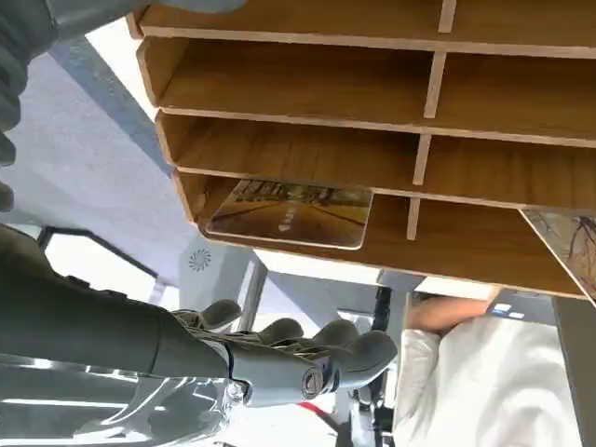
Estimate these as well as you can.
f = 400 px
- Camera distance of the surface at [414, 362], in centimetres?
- The surface at [414, 362] sits about 86.9 centimetres away.
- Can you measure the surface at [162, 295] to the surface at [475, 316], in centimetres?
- Just about 374.1 centimetres.
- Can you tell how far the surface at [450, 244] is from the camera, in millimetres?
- The depth is 189 millimetres.
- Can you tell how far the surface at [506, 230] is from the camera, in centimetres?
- 19.0 centimetres from the camera.
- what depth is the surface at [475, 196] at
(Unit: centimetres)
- The camera is 14.7 centimetres from the surface at [475, 196].
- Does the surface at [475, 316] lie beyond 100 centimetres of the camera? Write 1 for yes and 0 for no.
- 0
